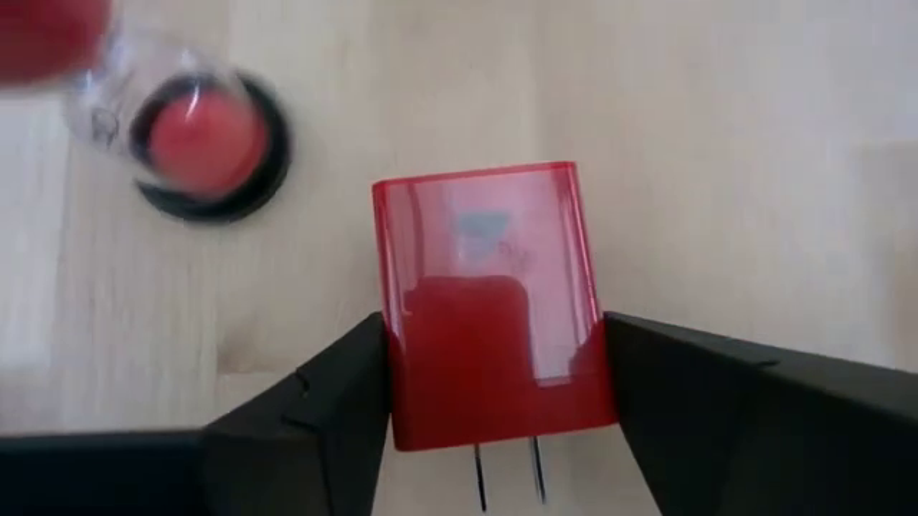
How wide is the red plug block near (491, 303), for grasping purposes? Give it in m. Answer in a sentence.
The width across the red plug block near (491, 303) works out to 0.044m.
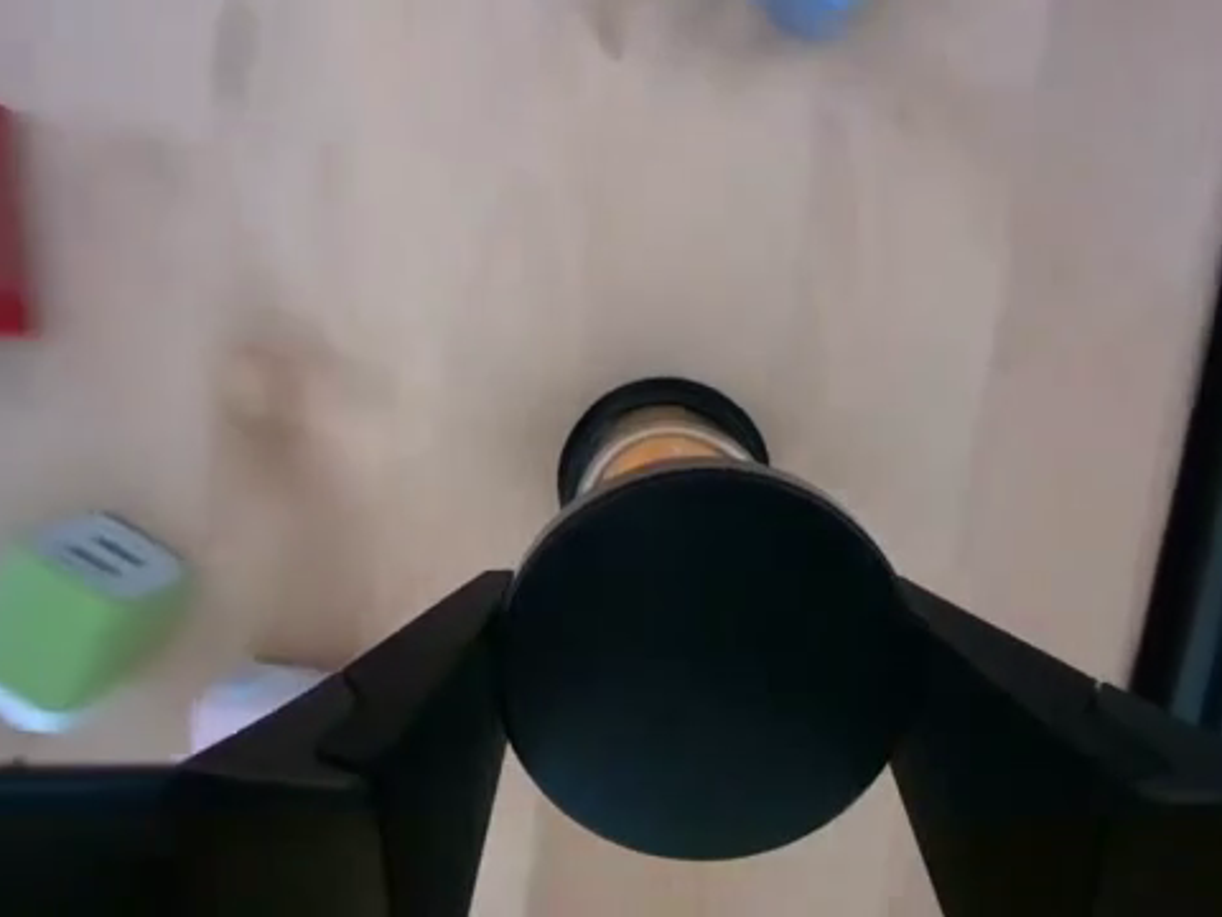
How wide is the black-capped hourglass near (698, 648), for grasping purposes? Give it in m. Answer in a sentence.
The width across the black-capped hourglass near (698, 648) works out to 0.047m.
